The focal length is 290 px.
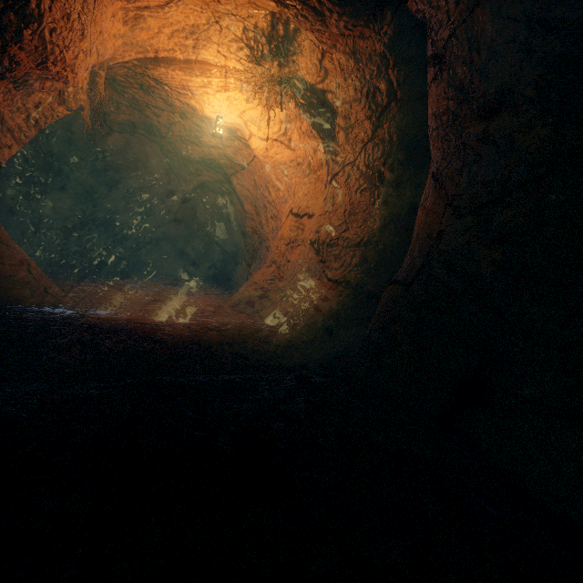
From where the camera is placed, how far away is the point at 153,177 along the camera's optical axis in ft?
32.7

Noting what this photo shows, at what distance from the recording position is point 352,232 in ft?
15.4

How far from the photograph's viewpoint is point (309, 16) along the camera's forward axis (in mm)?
3840

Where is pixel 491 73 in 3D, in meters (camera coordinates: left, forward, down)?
(-2.02, 2.94, -2.20)

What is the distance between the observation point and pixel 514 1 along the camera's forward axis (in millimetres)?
2648

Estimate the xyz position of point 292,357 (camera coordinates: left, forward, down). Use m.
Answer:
(-0.02, 4.02, 0.91)

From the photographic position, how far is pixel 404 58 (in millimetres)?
3898

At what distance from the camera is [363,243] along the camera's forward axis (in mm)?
4508

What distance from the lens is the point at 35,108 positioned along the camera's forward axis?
4691 mm

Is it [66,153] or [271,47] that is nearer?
[271,47]

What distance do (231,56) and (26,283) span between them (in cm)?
542

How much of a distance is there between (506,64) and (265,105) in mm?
4419

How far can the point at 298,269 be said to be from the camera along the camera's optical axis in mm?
6207

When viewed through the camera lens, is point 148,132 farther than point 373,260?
Yes

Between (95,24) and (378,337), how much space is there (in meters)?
5.75

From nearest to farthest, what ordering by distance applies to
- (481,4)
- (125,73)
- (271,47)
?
(481,4)
(271,47)
(125,73)

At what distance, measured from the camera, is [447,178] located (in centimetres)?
339

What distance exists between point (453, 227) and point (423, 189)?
135cm

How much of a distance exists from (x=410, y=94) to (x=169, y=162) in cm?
809

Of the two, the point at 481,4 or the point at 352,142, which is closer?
the point at 481,4

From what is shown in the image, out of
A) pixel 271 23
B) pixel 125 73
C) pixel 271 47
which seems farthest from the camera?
pixel 125 73

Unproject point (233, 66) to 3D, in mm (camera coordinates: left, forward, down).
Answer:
(1151, 5801, -4487)

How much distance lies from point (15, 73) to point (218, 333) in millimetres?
4076
